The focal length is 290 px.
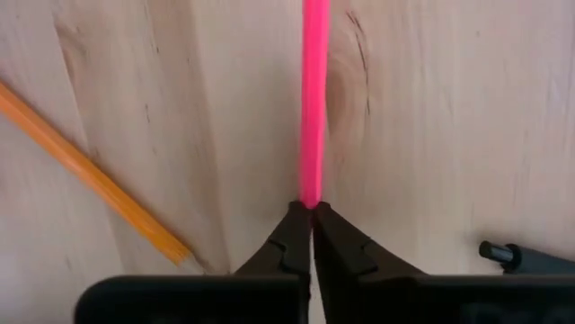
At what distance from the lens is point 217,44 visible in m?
0.10

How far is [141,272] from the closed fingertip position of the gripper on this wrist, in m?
0.07

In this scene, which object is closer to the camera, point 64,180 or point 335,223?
point 335,223

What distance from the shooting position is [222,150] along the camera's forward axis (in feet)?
0.34

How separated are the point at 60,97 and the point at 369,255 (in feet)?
0.38

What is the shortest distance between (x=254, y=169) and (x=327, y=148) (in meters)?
0.03

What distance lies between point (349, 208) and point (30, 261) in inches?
5.17

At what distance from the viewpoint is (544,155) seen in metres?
0.10

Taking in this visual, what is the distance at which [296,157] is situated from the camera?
4.06 inches

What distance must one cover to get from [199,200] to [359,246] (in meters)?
0.06

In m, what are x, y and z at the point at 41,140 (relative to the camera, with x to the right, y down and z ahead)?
(-0.090, -0.009, 0.107)

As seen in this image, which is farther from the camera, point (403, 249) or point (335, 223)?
point (403, 249)

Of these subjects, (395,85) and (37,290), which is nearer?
(395,85)

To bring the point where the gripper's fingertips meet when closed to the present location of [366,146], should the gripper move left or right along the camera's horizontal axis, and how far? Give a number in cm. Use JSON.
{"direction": "right", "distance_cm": 1.8}

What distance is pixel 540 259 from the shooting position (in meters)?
0.10

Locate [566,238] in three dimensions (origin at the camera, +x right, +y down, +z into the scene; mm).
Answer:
(100, 26, 103)

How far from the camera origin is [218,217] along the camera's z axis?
0.11 metres

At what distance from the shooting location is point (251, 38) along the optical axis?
0.10 metres

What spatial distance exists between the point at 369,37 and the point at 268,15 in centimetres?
3.4

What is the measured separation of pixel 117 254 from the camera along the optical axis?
116mm

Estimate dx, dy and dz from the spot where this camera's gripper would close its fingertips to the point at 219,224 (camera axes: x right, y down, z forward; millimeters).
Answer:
(-35, 4, 1)

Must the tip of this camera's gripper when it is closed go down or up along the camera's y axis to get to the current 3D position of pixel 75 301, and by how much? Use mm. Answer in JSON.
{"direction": "down", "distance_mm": 40}

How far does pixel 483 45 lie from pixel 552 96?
0.03 metres

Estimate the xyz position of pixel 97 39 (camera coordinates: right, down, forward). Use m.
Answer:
(-0.065, -0.043, 0.100)

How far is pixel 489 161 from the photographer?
0.10 m
